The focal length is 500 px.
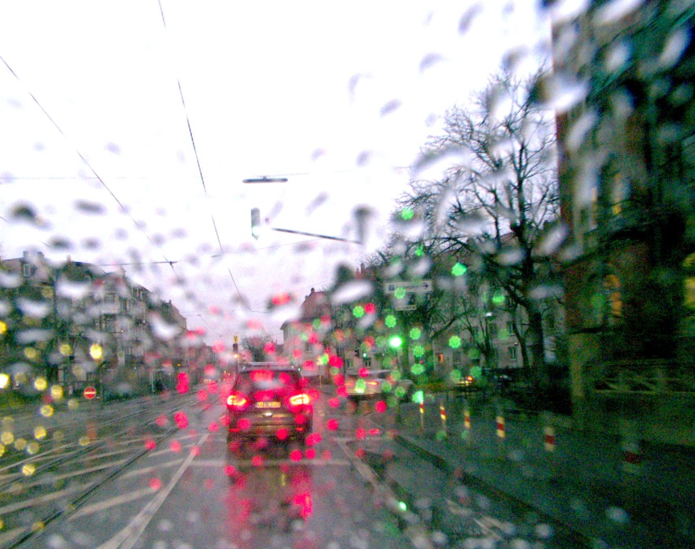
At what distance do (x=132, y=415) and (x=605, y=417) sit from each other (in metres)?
22.9

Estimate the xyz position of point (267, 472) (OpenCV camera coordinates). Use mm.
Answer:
(-1549, 3697, 8968)

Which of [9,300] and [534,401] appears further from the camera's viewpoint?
[9,300]

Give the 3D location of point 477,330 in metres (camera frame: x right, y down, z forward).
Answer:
(16.16, 7.47, 67.15)

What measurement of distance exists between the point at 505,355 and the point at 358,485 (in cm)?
5909

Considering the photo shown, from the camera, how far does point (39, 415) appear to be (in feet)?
75.1

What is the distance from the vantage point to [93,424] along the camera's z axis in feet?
79.2

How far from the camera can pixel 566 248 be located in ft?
70.2

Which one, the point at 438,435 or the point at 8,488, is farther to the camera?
the point at 438,435

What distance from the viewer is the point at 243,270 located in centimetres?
2796

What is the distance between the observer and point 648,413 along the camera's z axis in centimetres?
892

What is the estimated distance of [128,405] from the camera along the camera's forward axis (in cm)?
2514

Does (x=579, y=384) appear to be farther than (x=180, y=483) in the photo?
Yes

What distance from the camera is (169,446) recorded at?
32.3 ft

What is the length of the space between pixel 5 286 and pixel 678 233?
40991 mm

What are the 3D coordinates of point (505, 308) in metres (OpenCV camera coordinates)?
(15.14, 3.64, 52.27)

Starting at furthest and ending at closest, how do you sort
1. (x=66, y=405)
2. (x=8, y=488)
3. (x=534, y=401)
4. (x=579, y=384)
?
(x=66, y=405) → (x=534, y=401) → (x=579, y=384) → (x=8, y=488)

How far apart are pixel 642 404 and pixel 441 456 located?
140 inches

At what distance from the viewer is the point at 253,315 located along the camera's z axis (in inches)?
1078

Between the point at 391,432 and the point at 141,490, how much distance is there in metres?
7.85

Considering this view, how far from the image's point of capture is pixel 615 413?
9697mm

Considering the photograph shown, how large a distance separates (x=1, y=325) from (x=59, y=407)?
46.0 ft

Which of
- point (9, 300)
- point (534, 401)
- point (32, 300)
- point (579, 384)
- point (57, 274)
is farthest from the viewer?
point (57, 274)
